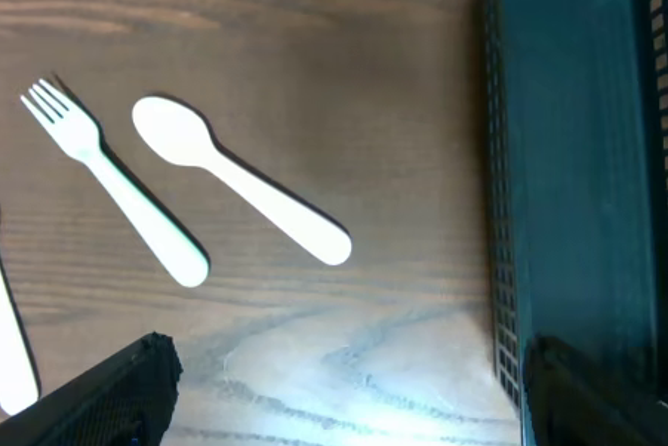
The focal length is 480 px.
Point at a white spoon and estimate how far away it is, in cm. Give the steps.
Position in the image: (169, 123)
Endpoints: (134, 106), (350, 249)
Size in pixels = sqrt((350 - 134)^2 + (249 - 106)^2) = 259 px
Real size: about 16.5 cm
Depth = focal length * real size / size in pixels = 480 * 16.5 / 259 = 30.6 cm
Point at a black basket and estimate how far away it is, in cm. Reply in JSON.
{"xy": [653, 265], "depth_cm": 29.6}
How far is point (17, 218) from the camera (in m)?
0.304
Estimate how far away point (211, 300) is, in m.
0.300
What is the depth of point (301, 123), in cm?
30.9
